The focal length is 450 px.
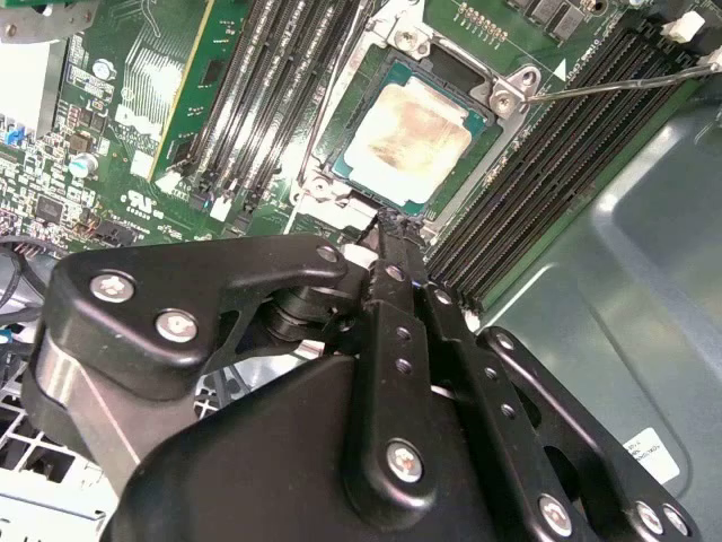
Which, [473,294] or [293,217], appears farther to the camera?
[473,294]

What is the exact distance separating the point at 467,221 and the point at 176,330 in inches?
6.53

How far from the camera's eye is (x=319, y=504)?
0.189 feet

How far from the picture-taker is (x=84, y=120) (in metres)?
0.188

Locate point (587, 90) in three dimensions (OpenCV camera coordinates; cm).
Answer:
(7.8, -6.1, 15.2)

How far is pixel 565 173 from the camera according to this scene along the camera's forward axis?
19.8cm

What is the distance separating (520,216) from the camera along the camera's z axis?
0.208 m

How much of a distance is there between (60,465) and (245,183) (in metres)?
0.169

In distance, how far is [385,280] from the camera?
0.120m

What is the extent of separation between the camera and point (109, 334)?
63mm

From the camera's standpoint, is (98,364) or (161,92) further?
(161,92)

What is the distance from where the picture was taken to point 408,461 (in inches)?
2.47

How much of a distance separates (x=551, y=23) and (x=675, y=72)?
54 millimetres

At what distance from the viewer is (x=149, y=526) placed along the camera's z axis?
4.8 centimetres

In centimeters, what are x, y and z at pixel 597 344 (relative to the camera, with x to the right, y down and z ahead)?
(9.4, 3.0, 17.4)

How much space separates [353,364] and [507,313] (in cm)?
16.8

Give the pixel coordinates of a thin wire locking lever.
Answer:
(622, 86)

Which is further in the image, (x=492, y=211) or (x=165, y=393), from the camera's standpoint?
(x=492, y=211)
